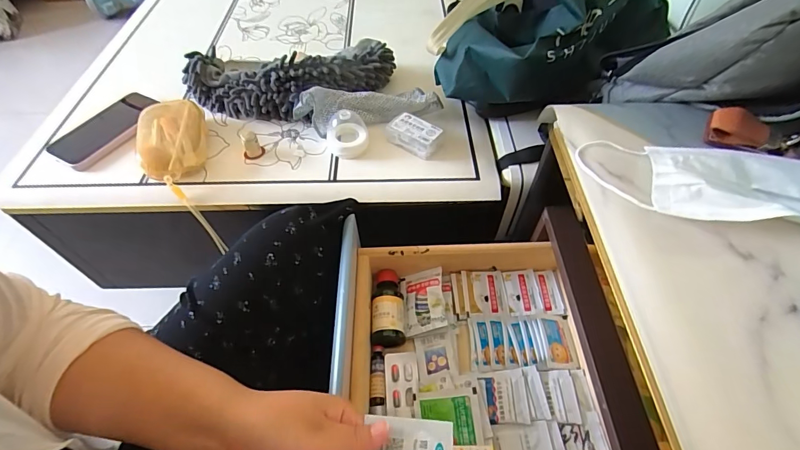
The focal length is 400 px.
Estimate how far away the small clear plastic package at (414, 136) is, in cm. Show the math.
Opposite edges: (387, 123), (436, 148)
Real size ≈ 8.0 cm
Size in the image = √((436 − 387)² + (148 − 123)²) = 55 px
Depth = focal length × real size / size in the image = 400 × 8.0 / 55 = 58.2 cm
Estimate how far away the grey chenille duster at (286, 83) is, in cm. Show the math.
Opposite edges: (182, 82), (394, 71)
Real size ≈ 33.3 cm
Size in the image = √((394 − 182)² + (82 − 71)²) = 212 px
Depth = focal length × real size / size in the image = 400 × 33.3 / 212 = 62.8 cm
